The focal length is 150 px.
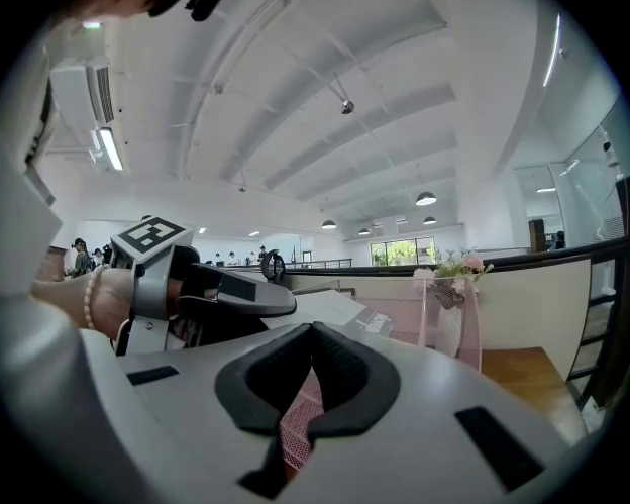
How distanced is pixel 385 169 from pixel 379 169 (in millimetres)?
168

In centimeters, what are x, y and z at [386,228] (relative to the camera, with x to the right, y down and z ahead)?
(286.9, -92.5, 578.2)

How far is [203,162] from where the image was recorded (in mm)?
2863

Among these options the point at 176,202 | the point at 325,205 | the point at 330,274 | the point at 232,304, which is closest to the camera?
the point at 232,304

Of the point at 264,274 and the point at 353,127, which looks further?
the point at 353,127

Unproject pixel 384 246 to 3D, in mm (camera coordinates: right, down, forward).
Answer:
(2744, -191, 5754)

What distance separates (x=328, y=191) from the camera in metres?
4.89

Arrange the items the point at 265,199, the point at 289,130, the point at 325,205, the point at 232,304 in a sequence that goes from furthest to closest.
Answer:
1. the point at 325,205
2. the point at 265,199
3. the point at 289,130
4. the point at 232,304

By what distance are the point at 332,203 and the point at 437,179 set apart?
3683 mm

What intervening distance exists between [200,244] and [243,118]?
148.58 inches

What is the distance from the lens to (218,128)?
2101mm

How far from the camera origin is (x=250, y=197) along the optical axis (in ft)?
14.79

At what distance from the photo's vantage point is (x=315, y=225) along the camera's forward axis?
5.94 meters

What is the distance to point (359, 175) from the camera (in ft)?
13.24

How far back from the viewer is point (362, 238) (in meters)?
6.06

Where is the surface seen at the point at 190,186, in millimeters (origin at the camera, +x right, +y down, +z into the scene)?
(-3550, -1846, 3406)

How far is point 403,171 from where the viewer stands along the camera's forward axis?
360.5 centimetres

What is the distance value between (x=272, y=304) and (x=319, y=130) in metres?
3.60

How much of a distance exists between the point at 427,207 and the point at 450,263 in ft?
20.38

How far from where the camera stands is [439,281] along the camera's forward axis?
309 mm

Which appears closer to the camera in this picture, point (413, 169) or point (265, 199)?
point (413, 169)

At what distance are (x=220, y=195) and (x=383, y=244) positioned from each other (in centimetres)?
599.3

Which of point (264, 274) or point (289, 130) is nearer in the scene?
point (264, 274)
